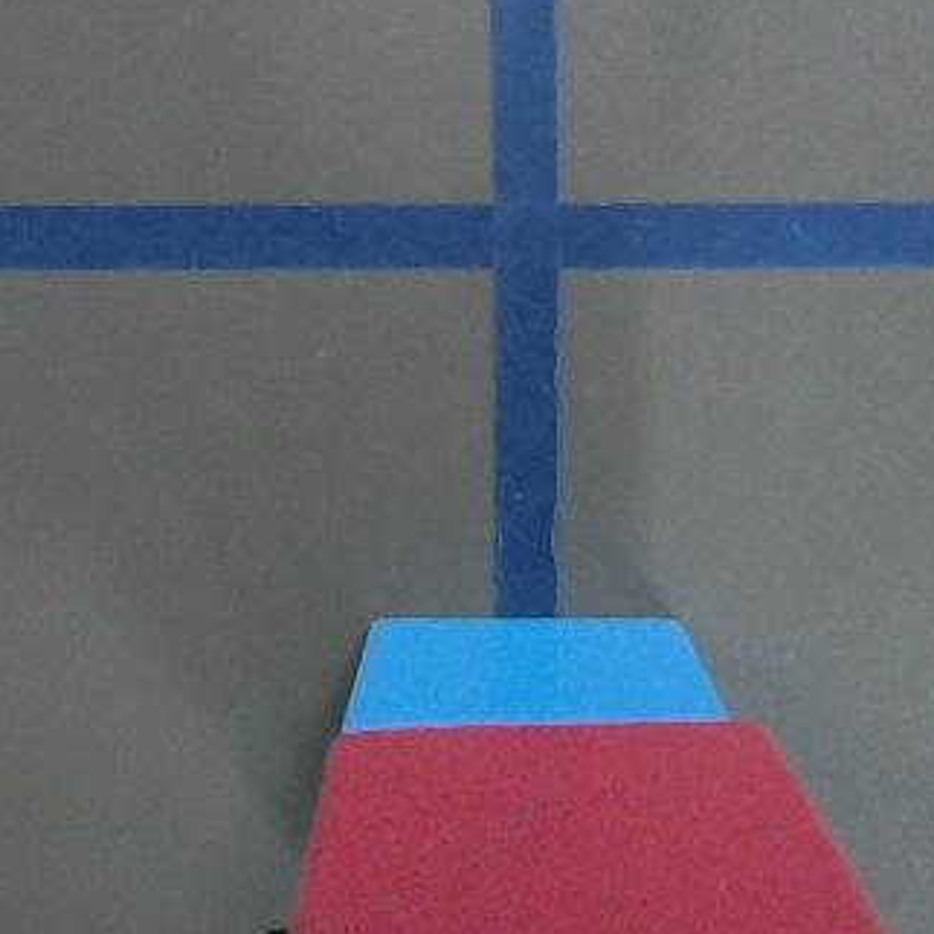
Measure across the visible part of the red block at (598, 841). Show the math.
True size ≈ 5.1 cm
Endpoints: (314, 841), (831, 841)
Size in the image = 831 - 314 = 517 px
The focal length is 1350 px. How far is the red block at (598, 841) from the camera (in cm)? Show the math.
Distance = focal length * true size / size in the image = 1350 * 5.1 / 517 = 13.3 cm
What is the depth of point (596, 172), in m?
0.208
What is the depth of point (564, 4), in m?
0.207
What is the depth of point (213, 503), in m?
0.212
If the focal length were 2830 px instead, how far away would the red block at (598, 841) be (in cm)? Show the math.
Distance = focal length * true size / size in the image = 2830 * 5.1 / 517 = 27.9 cm
